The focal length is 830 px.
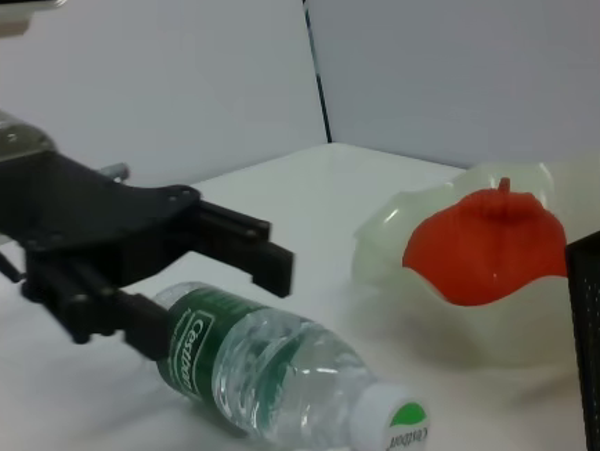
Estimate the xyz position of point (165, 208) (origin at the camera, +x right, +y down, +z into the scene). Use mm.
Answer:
(-57, -7, 351)

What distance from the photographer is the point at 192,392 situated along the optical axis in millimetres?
427

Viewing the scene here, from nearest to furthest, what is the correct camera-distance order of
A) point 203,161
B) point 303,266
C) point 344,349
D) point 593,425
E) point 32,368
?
point 593,425 → point 344,349 → point 32,368 → point 303,266 → point 203,161

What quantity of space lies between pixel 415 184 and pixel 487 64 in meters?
0.124

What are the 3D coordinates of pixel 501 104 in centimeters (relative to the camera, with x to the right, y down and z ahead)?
(17.1, -10.3, 72.2)

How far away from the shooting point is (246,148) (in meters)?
0.941

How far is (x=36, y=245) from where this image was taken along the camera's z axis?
0.325 m

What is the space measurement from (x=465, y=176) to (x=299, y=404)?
248 mm

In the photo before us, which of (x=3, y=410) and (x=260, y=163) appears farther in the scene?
(x=260, y=163)

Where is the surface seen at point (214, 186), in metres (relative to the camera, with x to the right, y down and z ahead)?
(-0.091, -0.042, 0.890)

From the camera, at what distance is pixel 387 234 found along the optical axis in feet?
1.741

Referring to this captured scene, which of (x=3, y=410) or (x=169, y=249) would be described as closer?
(x=169, y=249)

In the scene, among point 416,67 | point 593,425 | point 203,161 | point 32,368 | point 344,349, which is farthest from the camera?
point 203,161

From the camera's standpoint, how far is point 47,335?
58.9 centimetres

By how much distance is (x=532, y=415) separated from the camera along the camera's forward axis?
399mm

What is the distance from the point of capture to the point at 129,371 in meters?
0.513

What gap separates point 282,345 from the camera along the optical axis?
387 millimetres

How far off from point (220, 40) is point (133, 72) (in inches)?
4.02

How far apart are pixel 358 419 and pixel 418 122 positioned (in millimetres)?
519

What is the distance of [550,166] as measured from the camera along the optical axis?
0.563 m

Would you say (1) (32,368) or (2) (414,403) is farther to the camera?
(1) (32,368)

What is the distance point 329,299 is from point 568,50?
26.8 centimetres

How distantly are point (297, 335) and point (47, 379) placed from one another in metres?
0.209
